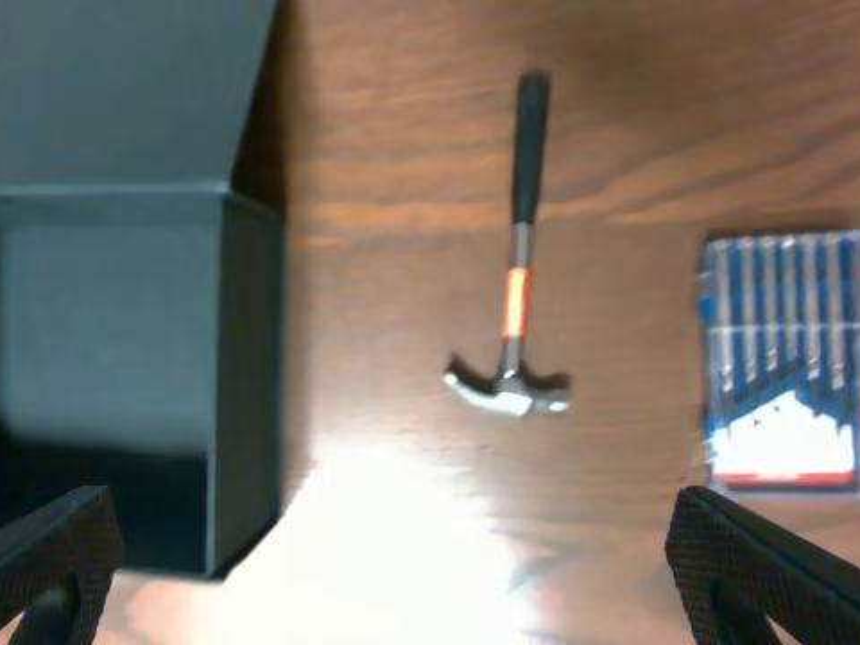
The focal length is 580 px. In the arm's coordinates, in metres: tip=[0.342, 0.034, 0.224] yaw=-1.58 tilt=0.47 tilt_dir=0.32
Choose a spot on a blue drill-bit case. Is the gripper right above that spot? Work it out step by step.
Blue drill-bit case: pixel (791, 430)
Spot straight below the gripper: (459, 389)
Error right in the image ≈ 0.168 m
Error up in the image ≈ -0.017 m
Image right, in the arm's axes = (cos(yaw), sin(yaw)) = (cos(-1.58), sin(-1.58)) = (-0.009, -1.000)
Image up, in the arm's axes = (-sin(yaw), cos(yaw)) = (1.000, -0.009)
Move = error right * image right + error up * image up = 0.168 * (-0.009, -1.000) + (-0.017) * (1.000, -0.009) = (-0.019, -0.168) m
Target = tip + move = (0.342, 0.034) + (-0.019, -0.168) = (0.323, -0.134) m
Distance to move = sqrt((-0.019)^2 + (-0.168)^2) = 0.169 m
Lined up (within 0.02 m)? 0.169 >= 0.02, so no
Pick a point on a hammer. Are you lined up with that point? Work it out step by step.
Hammer: pixel (515, 393)
Spot straight below the gripper: (459, 389)
Error right in the image ≈ 0.030 m
Error up in the image ≈ -0.002 m
Image right, in the arm's axes = (cos(yaw), sin(yaw)) = (cos(-1.58), sin(-1.58)) = (-0.009, -1.000)
Image up, in the arm's axes = (-sin(yaw), cos(yaw)) = (1.000, -0.009)
Move = error right * image right + error up * image up = 0.030 * (-0.009, -1.000) + (-0.002) * (1.000, -0.009) = (-0.002, -0.030) m
Target = tip + move = (0.342, 0.034) + (-0.002, -0.030) = (0.340, 0.004) m
Distance to move = sqrt((-0.002)^2 + (-0.030)^2) = 0.030 m
Lined up (within 0.02 m)? 0.030 >= 0.02, so no
